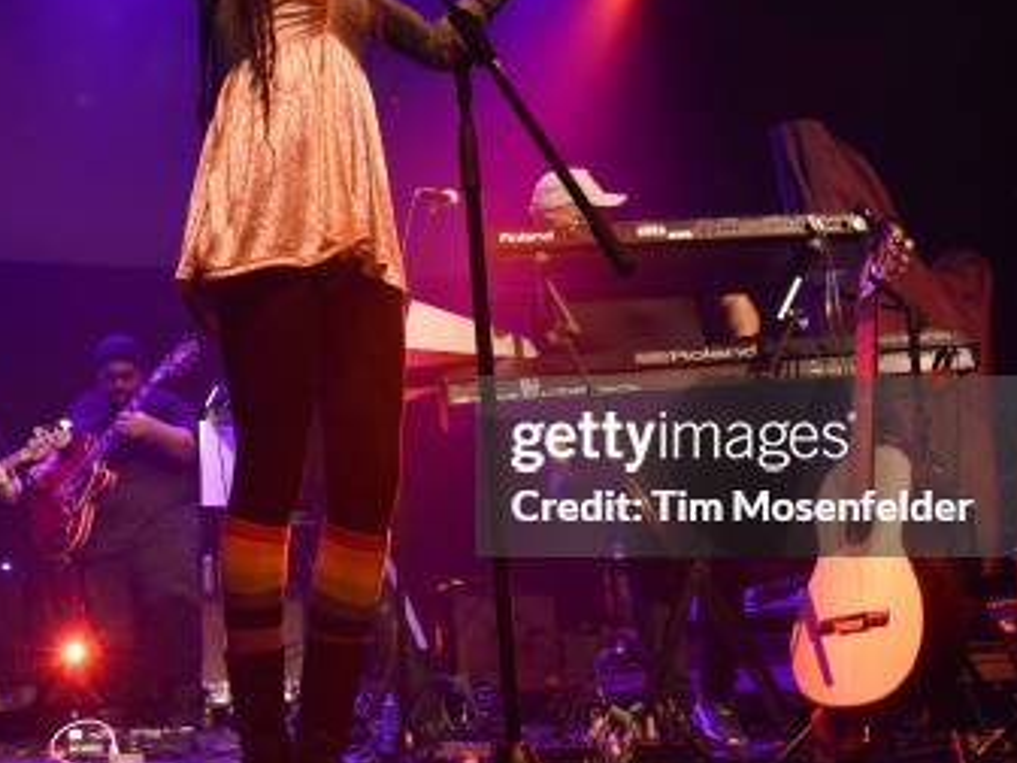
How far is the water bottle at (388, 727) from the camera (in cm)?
473.6
